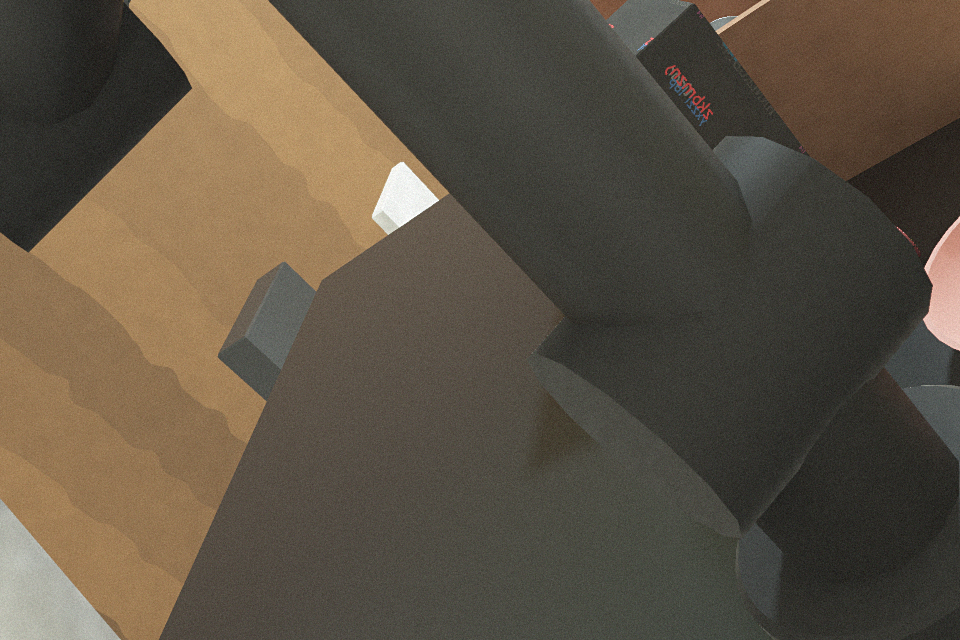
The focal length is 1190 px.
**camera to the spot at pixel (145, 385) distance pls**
3045 mm

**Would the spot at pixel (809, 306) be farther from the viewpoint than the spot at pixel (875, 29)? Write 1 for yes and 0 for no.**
0

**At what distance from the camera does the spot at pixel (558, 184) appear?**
353 mm

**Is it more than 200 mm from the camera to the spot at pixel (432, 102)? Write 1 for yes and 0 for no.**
1

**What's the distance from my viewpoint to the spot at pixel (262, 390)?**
2322 mm

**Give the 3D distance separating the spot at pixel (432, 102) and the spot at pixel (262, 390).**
2030 mm

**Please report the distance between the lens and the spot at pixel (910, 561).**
421 mm

